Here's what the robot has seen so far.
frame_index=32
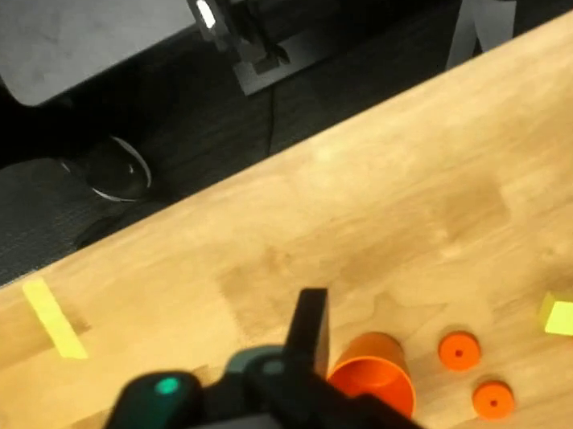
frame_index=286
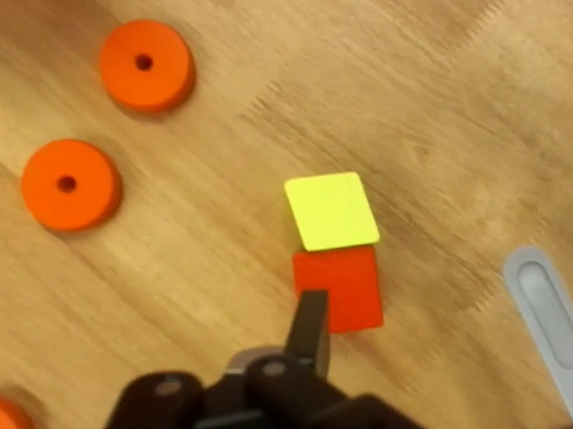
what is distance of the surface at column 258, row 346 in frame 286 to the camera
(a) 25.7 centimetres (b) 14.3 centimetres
a
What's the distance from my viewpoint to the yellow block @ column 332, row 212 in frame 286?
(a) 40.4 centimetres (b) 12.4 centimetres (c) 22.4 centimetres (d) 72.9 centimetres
c
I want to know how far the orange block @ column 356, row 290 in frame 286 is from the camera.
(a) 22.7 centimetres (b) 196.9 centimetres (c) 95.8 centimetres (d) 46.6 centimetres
a
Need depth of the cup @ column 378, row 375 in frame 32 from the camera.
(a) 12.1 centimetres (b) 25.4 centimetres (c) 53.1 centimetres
c
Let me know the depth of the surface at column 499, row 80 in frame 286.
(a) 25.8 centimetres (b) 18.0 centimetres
a
